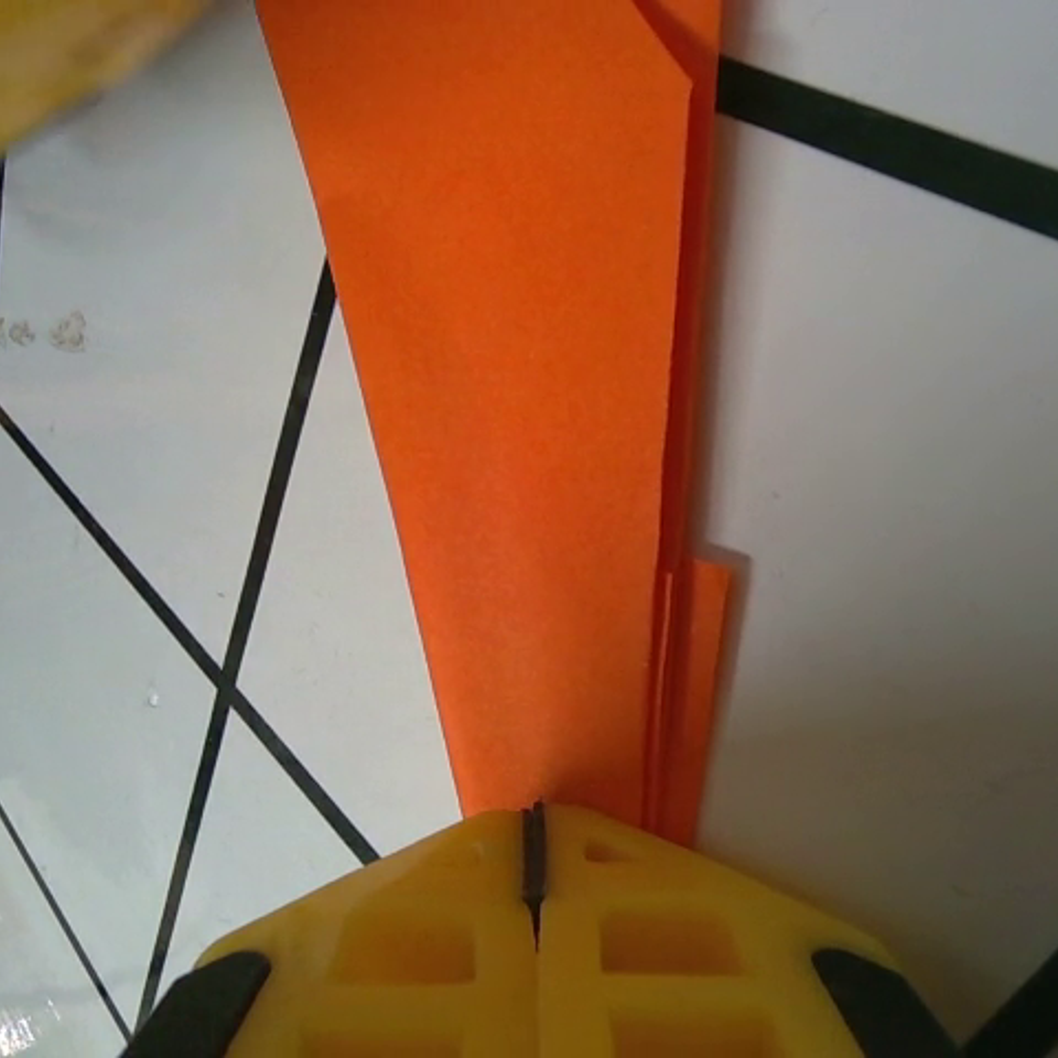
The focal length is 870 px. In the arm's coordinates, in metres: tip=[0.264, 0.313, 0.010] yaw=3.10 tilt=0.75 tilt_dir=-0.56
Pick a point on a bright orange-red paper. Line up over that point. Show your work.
Bright orange-red paper: pixel (508, 155)
Spot straight below the gripper: (558, 847)
Offset right in the image ≈ 0.000 m
Offset up in the image ≈ 0.071 m
Image right, in the arm's axes = (cos(yaw), sin(yaw)) = (cos(3.10), sin(3.10)) = (-0.999, 0.042)
Image up, in the arm's axes = (-sin(yaw), cos(yaw)) = (-0.042, -0.999)
Move = offset right × image right + offset up × image up = 0.000 × (-0.999, 0.042) + 0.071 × (-0.042, -0.999) = (-0.003, -0.071) m
Target = tip + move = (0.264, 0.313) + (-0.003, -0.071) = (0.261, 0.242) m
Length of the move = √((-0.003)² + (-0.071)²) = 0.071 m
Lined up before moving (within 0.02 m)? 0.071 ≥ 0.02, so no
